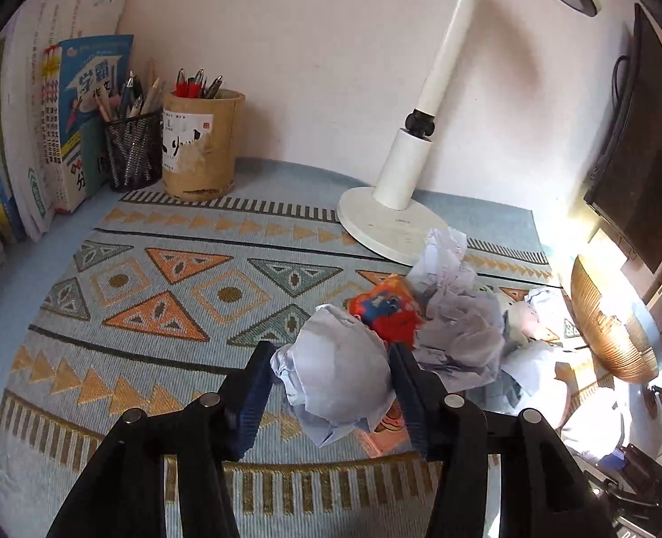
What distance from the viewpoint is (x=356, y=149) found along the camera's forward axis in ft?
1.217

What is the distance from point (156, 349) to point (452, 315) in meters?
0.193

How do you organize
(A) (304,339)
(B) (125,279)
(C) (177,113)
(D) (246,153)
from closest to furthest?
(A) (304,339)
(B) (125,279)
(C) (177,113)
(D) (246,153)

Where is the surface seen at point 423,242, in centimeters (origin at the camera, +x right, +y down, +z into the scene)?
(10.6, -3.1, 30.4)

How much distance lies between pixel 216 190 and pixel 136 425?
0.286m

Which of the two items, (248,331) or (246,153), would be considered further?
(246,153)

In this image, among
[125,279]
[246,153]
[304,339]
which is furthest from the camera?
[246,153]

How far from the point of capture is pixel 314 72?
0.290 meters

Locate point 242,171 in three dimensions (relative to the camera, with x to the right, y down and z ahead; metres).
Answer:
(-0.123, -0.136, 0.354)

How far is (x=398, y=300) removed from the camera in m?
0.206

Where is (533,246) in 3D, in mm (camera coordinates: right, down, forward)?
(400, -47, 434)

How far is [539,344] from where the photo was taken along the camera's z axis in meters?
0.145

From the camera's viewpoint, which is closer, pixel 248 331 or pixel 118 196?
pixel 248 331

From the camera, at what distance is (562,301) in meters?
0.339

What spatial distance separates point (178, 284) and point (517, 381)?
10.03 inches

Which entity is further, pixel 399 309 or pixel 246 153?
pixel 246 153

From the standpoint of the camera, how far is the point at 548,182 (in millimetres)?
411

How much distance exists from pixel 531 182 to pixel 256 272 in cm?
52.0

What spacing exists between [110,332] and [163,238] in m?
0.112

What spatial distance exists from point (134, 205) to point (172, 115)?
4.47 inches

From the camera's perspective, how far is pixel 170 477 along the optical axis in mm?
90

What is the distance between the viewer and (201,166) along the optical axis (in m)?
0.260

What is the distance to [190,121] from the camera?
0.731 feet
